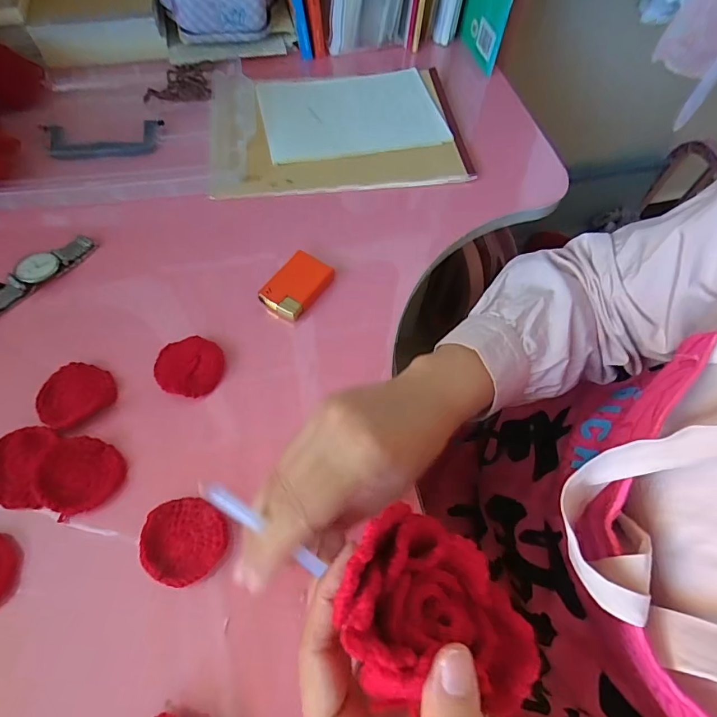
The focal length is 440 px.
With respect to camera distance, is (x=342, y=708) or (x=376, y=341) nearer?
(x=342, y=708)

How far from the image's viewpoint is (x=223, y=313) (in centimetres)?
87.8

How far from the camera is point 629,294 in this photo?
0.290 meters

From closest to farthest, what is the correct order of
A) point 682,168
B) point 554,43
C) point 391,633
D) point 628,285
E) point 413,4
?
point 391,633
point 628,285
point 413,4
point 554,43
point 682,168

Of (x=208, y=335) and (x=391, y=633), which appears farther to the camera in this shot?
(x=208, y=335)

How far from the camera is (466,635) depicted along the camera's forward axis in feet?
0.583

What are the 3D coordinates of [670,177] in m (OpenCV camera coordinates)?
(0.875, -0.508, 1.242)

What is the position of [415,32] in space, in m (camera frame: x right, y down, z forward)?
(0.073, -0.419, 0.570)

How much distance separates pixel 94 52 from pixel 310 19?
0.246 m

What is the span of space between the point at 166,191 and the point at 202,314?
0.484 metres

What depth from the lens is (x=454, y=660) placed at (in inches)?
6.13

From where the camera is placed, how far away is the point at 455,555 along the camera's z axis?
196 mm

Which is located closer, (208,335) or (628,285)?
(628,285)

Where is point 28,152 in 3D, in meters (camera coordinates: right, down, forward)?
(-0.312, -0.196, 0.420)

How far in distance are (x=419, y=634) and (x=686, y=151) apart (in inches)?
54.70

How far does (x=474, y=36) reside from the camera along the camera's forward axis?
53.5 cm

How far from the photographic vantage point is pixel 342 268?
2.668ft

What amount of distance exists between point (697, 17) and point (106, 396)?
2.432 ft

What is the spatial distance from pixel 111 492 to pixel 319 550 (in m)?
0.156

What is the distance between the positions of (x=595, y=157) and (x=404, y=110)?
2.785ft

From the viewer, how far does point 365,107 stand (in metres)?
0.490

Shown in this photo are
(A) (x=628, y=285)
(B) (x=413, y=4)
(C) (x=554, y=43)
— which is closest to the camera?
(A) (x=628, y=285)

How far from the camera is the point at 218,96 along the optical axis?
1.555ft
